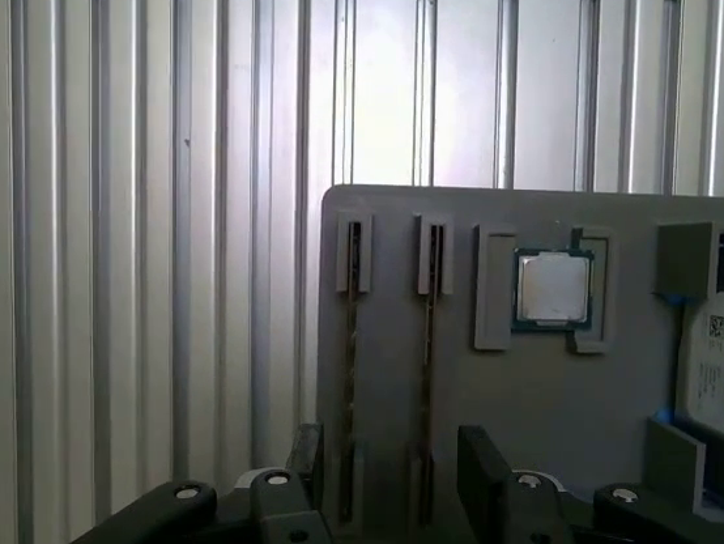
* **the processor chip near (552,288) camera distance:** 23.4 centimetres.
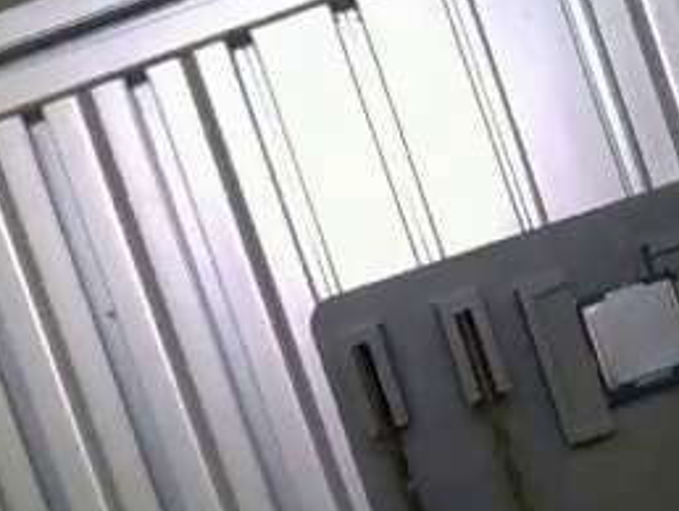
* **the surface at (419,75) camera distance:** 37.9 centimetres.
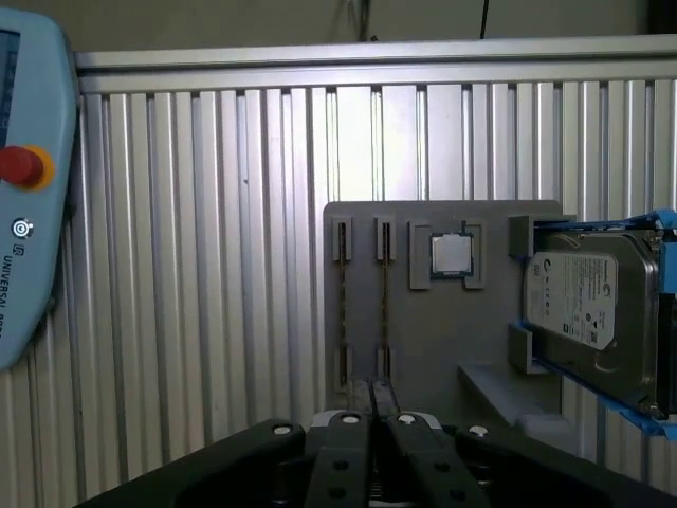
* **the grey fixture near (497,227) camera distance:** 35.7 centimetres.
